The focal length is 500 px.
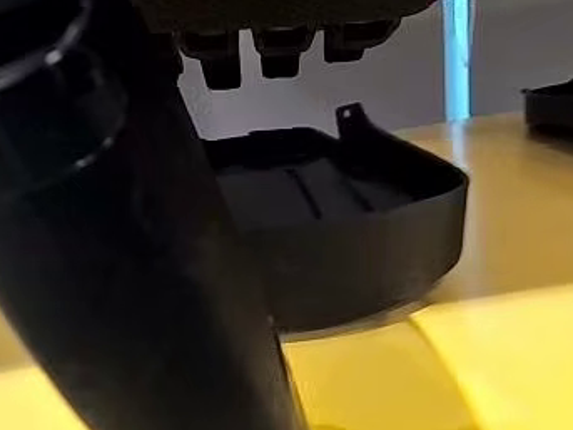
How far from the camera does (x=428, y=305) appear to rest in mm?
187

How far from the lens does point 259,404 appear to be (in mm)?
80

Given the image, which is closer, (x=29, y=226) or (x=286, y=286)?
(x=29, y=226)

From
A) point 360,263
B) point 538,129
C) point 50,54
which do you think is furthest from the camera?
point 538,129

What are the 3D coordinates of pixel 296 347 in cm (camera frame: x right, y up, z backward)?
(0.3, -4.3, -16.5)

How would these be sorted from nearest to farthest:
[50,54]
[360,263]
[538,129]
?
[50,54] → [360,263] → [538,129]

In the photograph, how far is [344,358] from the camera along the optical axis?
0.16m

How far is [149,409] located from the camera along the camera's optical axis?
7.0 cm

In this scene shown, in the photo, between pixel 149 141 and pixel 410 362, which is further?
pixel 410 362

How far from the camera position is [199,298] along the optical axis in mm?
68

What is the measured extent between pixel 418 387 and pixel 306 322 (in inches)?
1.46

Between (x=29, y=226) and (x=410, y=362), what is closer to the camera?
(x=29, y=226)

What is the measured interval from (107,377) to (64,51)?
4.2 cm

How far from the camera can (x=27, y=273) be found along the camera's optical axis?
57 mm

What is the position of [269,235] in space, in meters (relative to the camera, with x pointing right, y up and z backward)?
(-0.005, -0.006, -0.151)

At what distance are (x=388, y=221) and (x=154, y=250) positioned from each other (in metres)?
0.10

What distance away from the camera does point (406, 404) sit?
0.459 ft

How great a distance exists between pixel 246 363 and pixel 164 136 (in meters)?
0.04

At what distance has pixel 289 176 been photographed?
0.954 feet

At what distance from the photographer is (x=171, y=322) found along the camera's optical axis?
0.07 m

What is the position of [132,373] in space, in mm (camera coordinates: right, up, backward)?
(-21, -22, -67)

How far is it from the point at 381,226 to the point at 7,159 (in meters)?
0.12

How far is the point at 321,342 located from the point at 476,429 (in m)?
0.05
